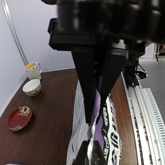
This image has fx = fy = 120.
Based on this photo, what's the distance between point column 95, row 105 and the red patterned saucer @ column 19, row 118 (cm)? 56 centimetres
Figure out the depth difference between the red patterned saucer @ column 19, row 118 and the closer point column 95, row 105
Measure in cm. 42 centimetres
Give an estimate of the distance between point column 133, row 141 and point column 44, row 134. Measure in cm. 35 centimetres
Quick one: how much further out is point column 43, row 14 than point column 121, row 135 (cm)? 30 centimetres
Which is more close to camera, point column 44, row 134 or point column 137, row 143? Point column 137, row 143
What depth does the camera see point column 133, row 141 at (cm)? 34 centimetres
